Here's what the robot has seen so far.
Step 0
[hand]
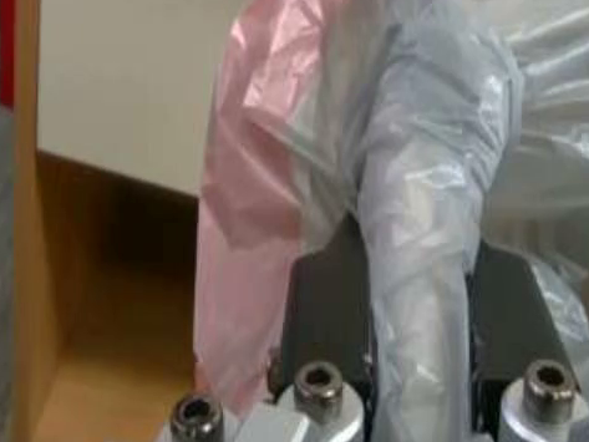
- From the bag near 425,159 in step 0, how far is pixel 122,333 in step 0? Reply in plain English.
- They're about 51.7cm apart.
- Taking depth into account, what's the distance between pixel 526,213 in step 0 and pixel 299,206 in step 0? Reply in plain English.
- Around 5.5cm, point to point.
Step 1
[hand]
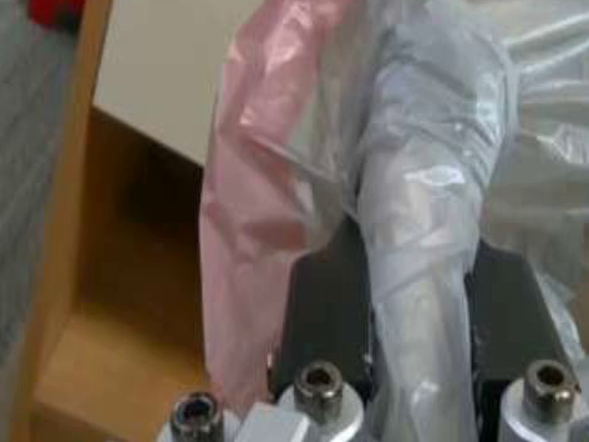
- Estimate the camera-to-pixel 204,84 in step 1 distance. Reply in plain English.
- The camera is 33.4cm from pixel 204,84 in step 1.
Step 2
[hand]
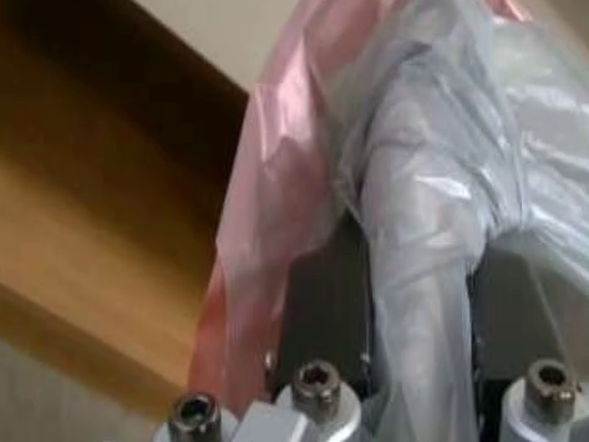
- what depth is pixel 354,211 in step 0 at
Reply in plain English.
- About 12.3cm.
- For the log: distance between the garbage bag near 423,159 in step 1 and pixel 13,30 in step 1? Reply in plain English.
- About 84.2cm, straight-line.
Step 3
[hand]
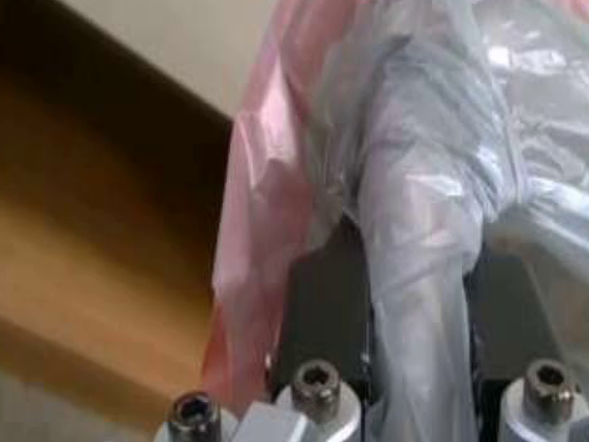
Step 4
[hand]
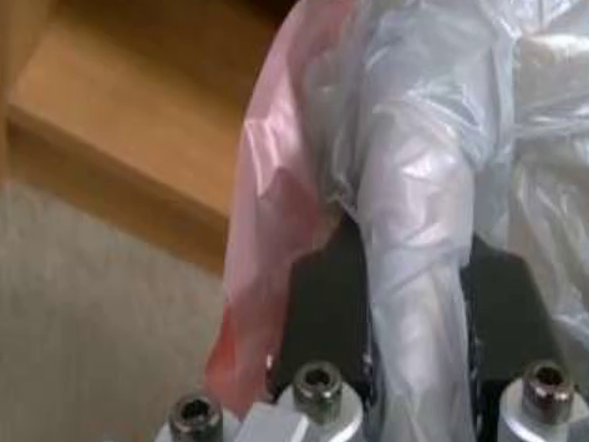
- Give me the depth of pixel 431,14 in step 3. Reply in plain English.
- 14.7cm, roughly.
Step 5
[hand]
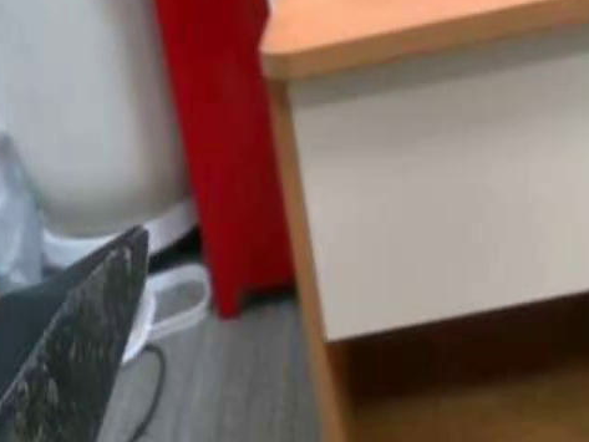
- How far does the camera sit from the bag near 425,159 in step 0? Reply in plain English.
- I'd say 10.5cm.
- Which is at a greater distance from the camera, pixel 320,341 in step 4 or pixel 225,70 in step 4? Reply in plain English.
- Pixel 225,70 in step 4 is the more distant one.
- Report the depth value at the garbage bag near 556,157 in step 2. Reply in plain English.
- 14.5cm.
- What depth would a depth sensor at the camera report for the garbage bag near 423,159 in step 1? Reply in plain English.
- It's roughly 10.7cm from the lens.
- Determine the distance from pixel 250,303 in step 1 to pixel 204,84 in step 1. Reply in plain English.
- Around 21.1cm.
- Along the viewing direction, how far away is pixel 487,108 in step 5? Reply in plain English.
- Roughly 36.5cm.
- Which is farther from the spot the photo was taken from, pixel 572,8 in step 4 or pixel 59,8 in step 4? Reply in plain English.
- Pixel 59,8 in step 4, I'd say.
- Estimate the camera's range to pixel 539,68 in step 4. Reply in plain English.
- I'd say 14.5cm.
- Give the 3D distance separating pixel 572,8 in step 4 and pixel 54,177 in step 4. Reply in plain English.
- Looks like 38.3cm.
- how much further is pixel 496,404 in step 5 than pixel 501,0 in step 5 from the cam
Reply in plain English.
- Pixel 496,404 in step 5 is 30.5cm farther back.
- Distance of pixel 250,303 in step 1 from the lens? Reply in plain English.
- About 13.9cm from the camera.
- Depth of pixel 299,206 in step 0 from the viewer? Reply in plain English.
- 13.4cm, roughly.
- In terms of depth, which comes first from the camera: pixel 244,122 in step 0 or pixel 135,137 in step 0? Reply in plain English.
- I'd say pixel 244,122 in step 0.
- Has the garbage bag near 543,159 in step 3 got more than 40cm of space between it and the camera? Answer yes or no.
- no
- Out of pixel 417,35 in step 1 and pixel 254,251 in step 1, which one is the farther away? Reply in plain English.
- Probably pixel 254,251 in step 1.
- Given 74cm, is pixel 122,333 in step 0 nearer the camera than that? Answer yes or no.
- yes
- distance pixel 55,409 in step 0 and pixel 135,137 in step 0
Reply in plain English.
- I get 23.4cm.
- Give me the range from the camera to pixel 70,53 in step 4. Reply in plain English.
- Its depth is about 43.8cm.
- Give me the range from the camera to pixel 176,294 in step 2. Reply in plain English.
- The camera is 52.1cm from pixel 176,294 in step 2.
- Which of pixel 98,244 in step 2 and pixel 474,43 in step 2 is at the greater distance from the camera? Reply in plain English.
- Looks like pixel 98,244 in step 2.
